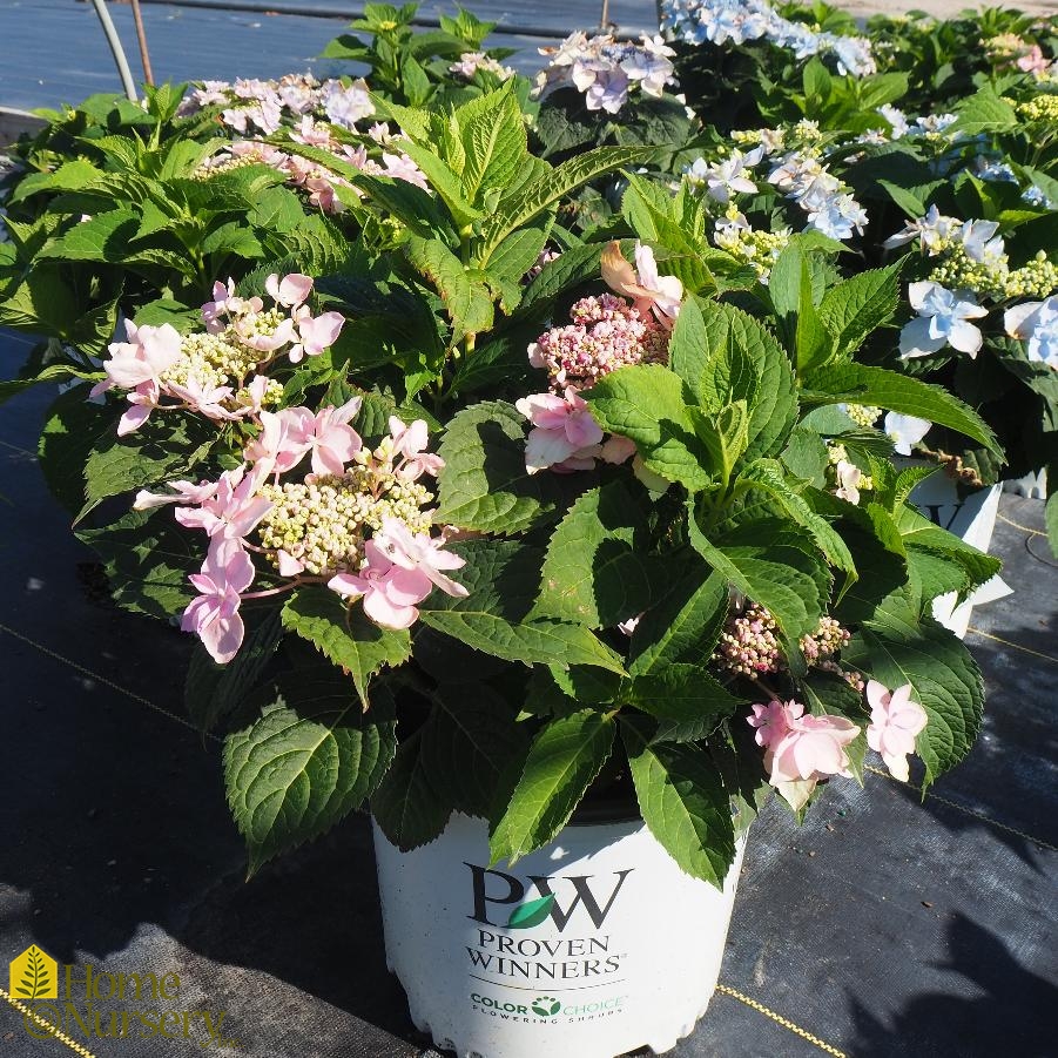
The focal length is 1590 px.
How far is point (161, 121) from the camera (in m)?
1.817
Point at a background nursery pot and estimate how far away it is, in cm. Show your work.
Location: (970, 531)
Opposite edges: (954, 482), (965, 632)
Size in the image = √((965 - 954)² + (632 - 482)²) = 150 px
True size ≈ 16.2 cm
Distance = focal length × true size / size in the image = 1590 × 16.2 / 150 = 171.7 cm
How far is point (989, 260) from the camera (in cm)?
146.5
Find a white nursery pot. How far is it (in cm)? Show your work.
Location: (558, 962)
Opposite edges: (385, 930), (720, 951)
Size in the image = √((720 - 385)² + (951 - 930)²) = 336 px
True size ≈ 25.5 cm
Distance = focal length × true size / size in the image = 1590 × 25.5 / 336 = 120.7 cm
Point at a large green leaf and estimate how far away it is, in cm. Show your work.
Location: (304, 761)
Opposite edges: (243, 836), (379, 698)
Size in the image = √((379 - 243)² + (836 - 698)²) = 194 px
True size ≈ 12.9 cm
Distance = focal length × true size / size in the image = 1590 × 12.9 / 194 = 105.7 cm
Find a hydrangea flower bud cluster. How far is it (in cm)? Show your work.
Location: (315, 520)
Opposite edges: (139, 506), (431, 499)
Size in the image = √((431 - 139)² + (506 - 499)²) = 292 px
True size ≈ 17.6 cm
Distance = focal length × true size / size in the image = 1590 × 17.6 / 292 = 95.8 cm
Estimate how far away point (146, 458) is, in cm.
112.1
